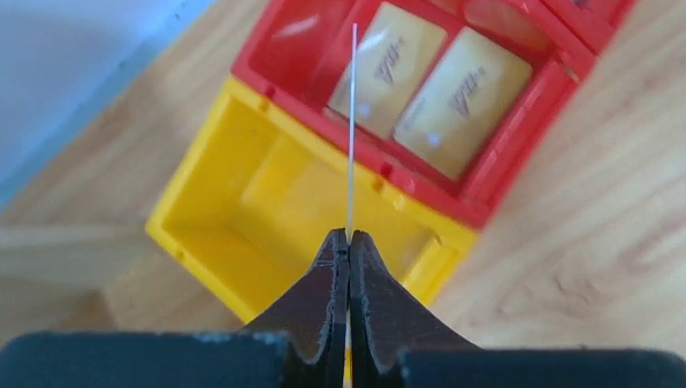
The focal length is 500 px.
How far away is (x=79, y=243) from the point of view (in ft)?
1.163

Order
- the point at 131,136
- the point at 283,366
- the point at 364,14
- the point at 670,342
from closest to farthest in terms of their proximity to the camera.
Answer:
the point at 283,366 → the point at 670,342 → the point at 364,14 → the point at 131,136

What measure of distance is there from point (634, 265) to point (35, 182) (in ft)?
1.702

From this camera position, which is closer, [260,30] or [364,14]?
[260,30]

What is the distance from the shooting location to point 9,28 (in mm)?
377

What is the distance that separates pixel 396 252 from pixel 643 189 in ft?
0.519

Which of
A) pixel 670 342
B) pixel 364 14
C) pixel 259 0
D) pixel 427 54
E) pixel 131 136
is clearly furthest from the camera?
pixel 131 136

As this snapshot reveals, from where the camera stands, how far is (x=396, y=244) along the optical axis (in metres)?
0.344

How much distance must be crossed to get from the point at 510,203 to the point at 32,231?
30.9cm

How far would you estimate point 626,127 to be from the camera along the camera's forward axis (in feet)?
0.969

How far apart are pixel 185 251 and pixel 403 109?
0.568 ft

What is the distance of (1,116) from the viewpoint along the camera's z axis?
0.452 m

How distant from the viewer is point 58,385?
3.2 centimetres

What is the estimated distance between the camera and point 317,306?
8.9cm

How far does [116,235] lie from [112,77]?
0.176 meters

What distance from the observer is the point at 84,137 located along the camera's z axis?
1.533 ft

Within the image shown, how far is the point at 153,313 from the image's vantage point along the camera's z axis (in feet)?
1.416

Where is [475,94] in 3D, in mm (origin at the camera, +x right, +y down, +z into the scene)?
(88, -65, 325)

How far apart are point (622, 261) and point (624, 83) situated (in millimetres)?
108

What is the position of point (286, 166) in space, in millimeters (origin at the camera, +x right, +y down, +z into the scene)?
(-43, -21, 380)

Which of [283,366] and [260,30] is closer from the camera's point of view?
[283,366]

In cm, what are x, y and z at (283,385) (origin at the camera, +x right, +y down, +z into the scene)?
(-0.4, 1.3, 3.4)

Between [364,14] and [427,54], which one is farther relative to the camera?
[364,14]
